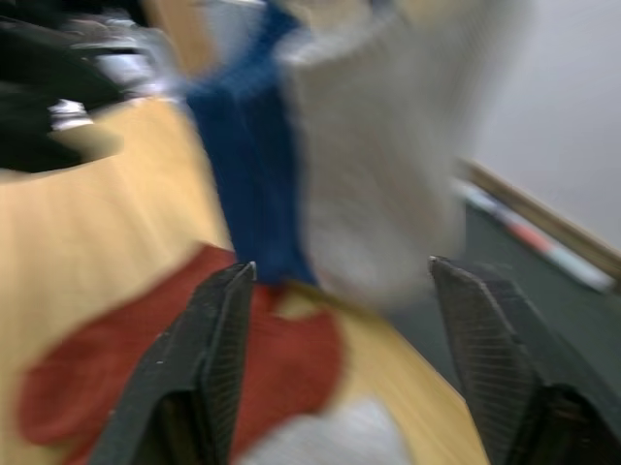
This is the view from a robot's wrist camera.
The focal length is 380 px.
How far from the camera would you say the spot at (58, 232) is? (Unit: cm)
Approx. 38.6 centimetres

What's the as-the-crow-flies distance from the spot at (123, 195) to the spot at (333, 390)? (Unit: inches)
Approx. 12.3 inches

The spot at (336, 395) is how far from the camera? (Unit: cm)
Approx. 24.0 centimetres

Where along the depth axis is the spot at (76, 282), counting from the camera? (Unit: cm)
Approx. 33.7 centimetres

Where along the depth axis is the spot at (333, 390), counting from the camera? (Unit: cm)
Approx. 24.2 centimetres

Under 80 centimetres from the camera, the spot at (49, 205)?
Yes

